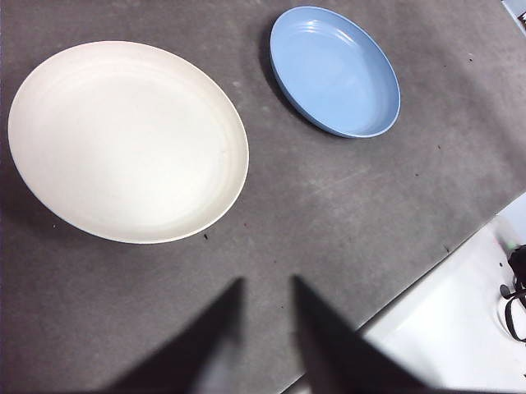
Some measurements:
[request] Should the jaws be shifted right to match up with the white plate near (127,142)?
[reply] no
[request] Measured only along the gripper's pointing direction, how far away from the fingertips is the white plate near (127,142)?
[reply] 238 mm
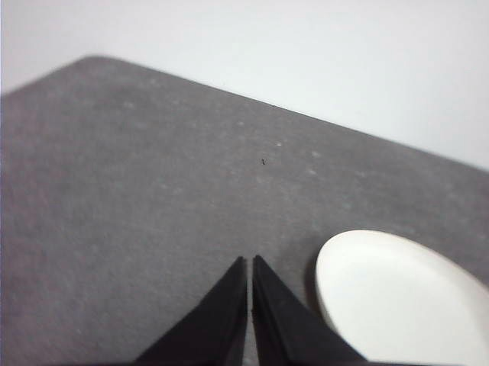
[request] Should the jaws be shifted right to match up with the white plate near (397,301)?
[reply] yes
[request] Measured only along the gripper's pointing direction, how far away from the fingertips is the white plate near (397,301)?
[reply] 161 mm
